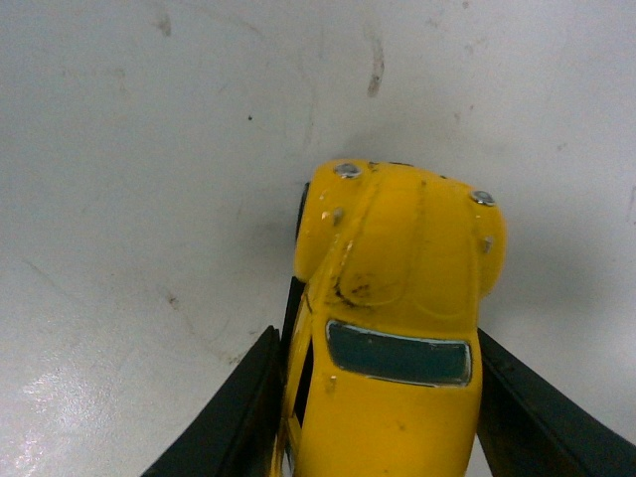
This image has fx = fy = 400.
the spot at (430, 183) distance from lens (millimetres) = 82
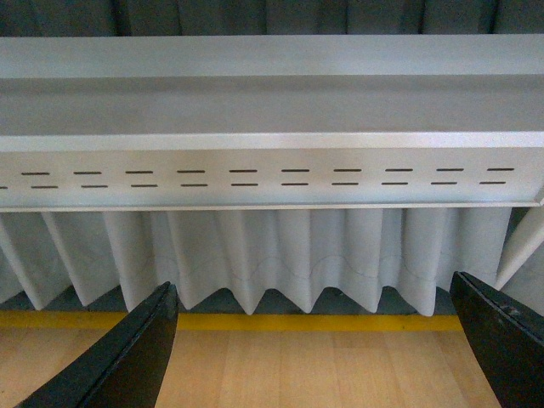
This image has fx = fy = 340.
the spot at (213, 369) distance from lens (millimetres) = 698
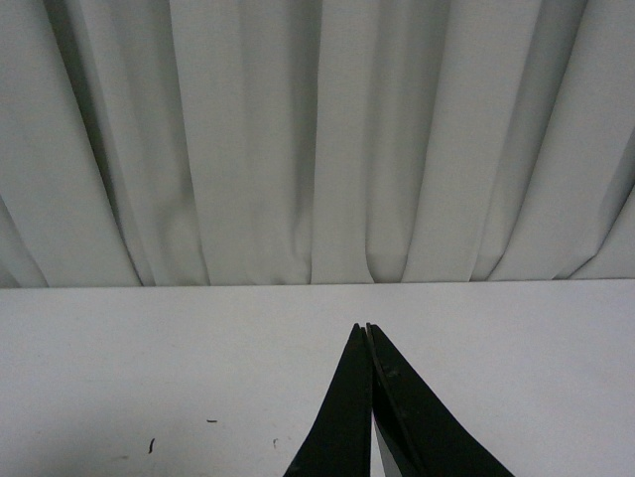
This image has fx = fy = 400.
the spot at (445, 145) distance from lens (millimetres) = 424
